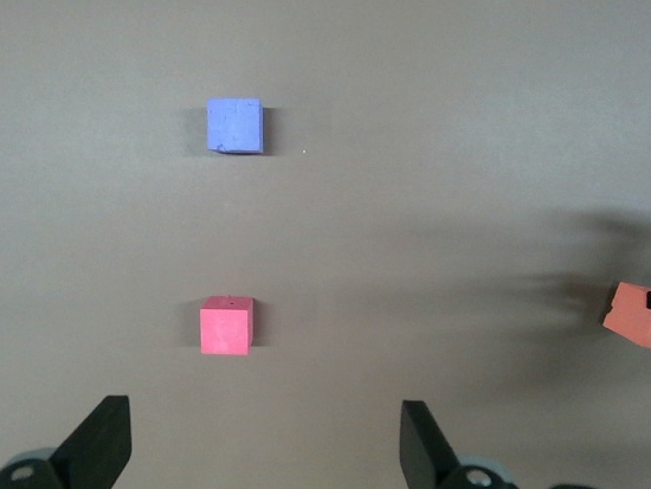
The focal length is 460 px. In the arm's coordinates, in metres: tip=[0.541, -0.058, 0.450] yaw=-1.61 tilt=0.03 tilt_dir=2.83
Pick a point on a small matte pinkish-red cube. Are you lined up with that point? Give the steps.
Small matte pinkish-red cube: pixel (226, 317)
Where the gripper would land: (290, 258)
Offset right in the image ≈ -0.080 m
Offset up in the image ≈ -0.066 m
Image right, in the arm's axes = (cos(yaw), sin(yaw)) = (cos(-1.61), sin(-1.61)) = (-0.039, -0.999)
Image up, in the arm's axes = (-sin(yaw), cos(yaw)) = (0.999, -0.039)
Move = offset right · image right + offset up · image up = -0.080 · (-0.039, -0.999) + (-0.066) · (0.999, -0.039) = (-0.063, 0.082) m
Goal = tip + move = (0.541, -0.058) + (-0.063, 0.082) = (0.478, 0.024) m
Length of the move = √((-0.063)² + 0.082²) = 0.103 m
Lined up (within 0.02 m)? 0.103 ≥ 0.02, so no
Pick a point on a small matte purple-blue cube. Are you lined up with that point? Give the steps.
Small matte purple-blue cube: pixel (234, 117)
Where the gripper would land: (290, 258)
Offset right in the image ≈ -0.059 m
Offset up in the image ≈ 0.175 m
Image right, in the arm's axes = (cos(yaw), sin(yaw)) = (cos(-1.61), sin(-1.61)) = (-0.039, -0.999)
Image up, in the arm's axes = (-sin(yaw), cos(yaw)) = (0.999, -0.039)
Move = offset right · image right + offset up · image up = -0.059 · (-0.039, -0.999) + 0.175 · (0.999, -0.039) = (0.177, 0.052) m
Goal = tip + move = (0.541, -0.058) + (0.177, 0.052) = (0.718, -0.006) m
Length of the move = √(0.177² + 0.052²) = 0.184 m
Lined up (within 0.02 m)? 0.184 ≥ 0.02, so no
